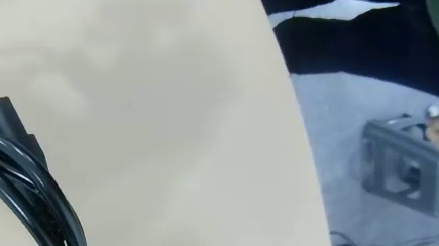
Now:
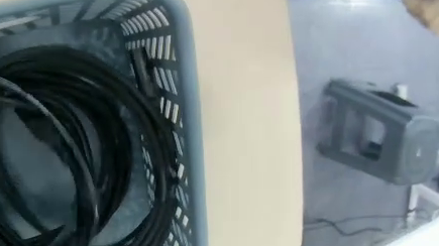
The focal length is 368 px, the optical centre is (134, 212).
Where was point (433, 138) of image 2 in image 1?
out of view
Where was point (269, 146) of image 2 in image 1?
out of view
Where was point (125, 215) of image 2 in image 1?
out of view
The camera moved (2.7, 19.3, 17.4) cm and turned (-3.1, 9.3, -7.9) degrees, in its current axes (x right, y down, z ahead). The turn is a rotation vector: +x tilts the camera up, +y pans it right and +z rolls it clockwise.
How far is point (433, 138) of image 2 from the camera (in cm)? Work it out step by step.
Same point in image 1: out of view, so can't triangulate
Depth ≈ 98.2 cm
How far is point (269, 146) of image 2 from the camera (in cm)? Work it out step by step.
Same point in image 1: out of view, so can't triangulate
Depth ≈ 33.8 cm
